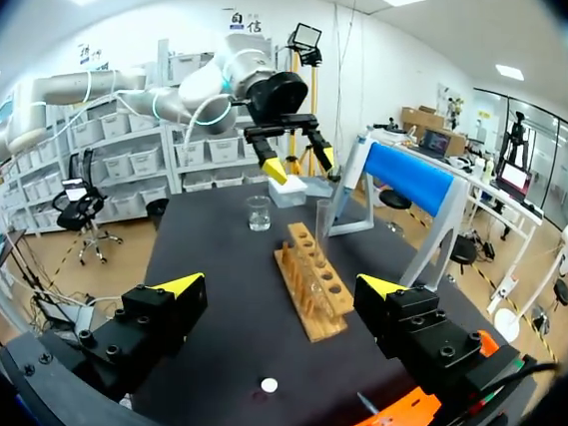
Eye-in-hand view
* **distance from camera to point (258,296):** 0.394 m.
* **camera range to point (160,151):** 1.708 m.
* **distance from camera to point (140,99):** 0.409 m.
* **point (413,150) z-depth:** 1.754 m.
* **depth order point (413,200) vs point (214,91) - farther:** Point (214,91).
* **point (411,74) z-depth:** 2.477 m.
